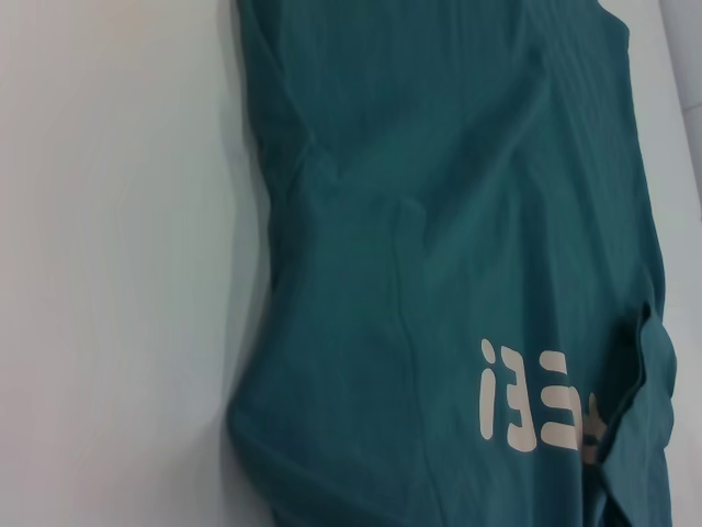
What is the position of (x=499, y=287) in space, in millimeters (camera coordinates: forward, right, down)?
(378, 88, 11)

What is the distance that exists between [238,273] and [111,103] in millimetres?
67

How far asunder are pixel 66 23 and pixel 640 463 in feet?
1.312

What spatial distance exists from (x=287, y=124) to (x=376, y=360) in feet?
0.321

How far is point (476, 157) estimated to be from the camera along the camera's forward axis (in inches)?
15.16

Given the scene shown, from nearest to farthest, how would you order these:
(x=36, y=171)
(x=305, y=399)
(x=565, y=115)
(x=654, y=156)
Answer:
(x=36, y=171) < (x=305, y=399) < (x=565, y=115) < (x=654, y=156)

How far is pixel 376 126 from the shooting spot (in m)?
0.314

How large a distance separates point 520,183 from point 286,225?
235 mm

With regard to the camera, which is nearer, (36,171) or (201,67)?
(36,171)

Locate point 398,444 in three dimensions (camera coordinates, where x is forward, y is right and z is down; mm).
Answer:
(265, 22, 70)

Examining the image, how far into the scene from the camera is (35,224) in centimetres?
17.8

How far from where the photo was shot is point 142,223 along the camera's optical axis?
0.668 ft

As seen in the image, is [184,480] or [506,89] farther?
[506,89]

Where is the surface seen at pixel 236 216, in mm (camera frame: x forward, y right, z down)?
(235, -38, -18)

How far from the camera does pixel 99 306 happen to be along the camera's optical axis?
0.186 metres

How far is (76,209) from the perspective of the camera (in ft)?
0.616

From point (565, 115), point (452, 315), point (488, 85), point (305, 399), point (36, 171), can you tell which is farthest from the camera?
point (565, 115)

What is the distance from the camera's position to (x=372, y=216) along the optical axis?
277mm

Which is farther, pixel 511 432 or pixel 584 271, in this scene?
pixel 584 271

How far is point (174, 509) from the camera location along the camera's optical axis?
19.0 centimetres

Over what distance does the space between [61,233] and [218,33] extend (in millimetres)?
107

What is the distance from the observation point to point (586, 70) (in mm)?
607

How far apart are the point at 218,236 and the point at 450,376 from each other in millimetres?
137
